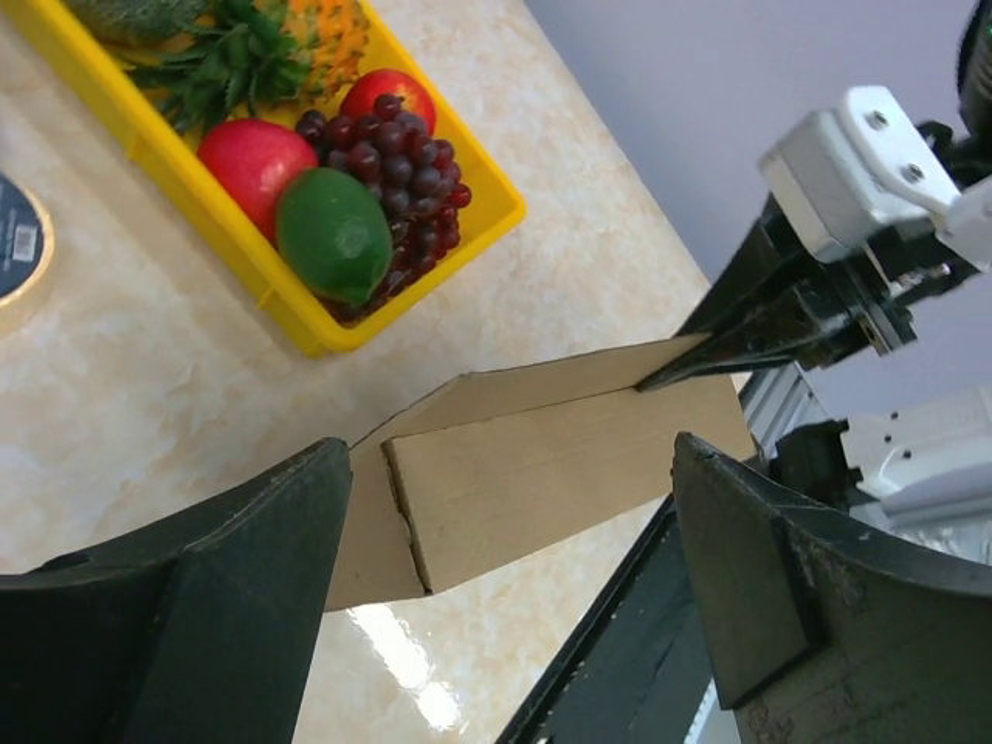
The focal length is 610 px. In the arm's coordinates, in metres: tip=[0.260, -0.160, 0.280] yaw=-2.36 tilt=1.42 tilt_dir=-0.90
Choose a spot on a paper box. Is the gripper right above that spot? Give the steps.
Paper box: at (512, 461)
Where the gripper would land: (237, 596)
Error right in the picture ≈ 0.061 m
Error up in the picture ≈ 0.038 m
Picture right, in the arm's axes = (cos(yaw), sin(yaw)) = (cos(-2.36), sin(-2.36)) = (-0.710, -0.704)
Picture up, in the arm's axes = (-sin(yaw), cos(yaw)) = (0.704, -0.710)
Move = error right * picture right + error up * picture up = 0.061 * (-0.710, -0.704) + 0.038 * (0.704, -0.710) = (-0.017, -0.070) m
New position = tip + move = (0.260, -0.160) + (-0.017, -0.070) = (0.243, -0.230) m
Length of the move = sqrt((-0.017)^2 + (-0.070)^2) = 0.072 m
Lined up (within 0.02 m)? 0.072 >= 0.02, so no
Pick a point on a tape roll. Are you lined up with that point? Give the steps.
Tape roll: at (25, 223)
Where the gripper would land: (237, 596)
Error right in the picture ≈ -0.153 m
Error up in the picture ≈ 0.163 m
Picture right, in the arm's axes = (cos(yaw), sin(yaw)) = (cos(-2.36), sin(-2.36)) = (-0.710, -0.704)
Picture up, in the arm's axes = (-sin(yaw), cos(yaw)) = (0.704, -0.710)
Move = error right * picture right + error up * picture up = -0.153 * (-0.710, -0.704) + 0.163 * (0.704, -0.710) = (0.223, -0.008) m
New position = tip + move = (0.260, -0.160) + (0.223, -0.008) = (0.483, -0.168) m
Length of the move = sqrt(0.223^2 + (-0.008)^2) = 0.223 m
Lined up (within 0.02 m)? 0.223 >= 0.02, so no
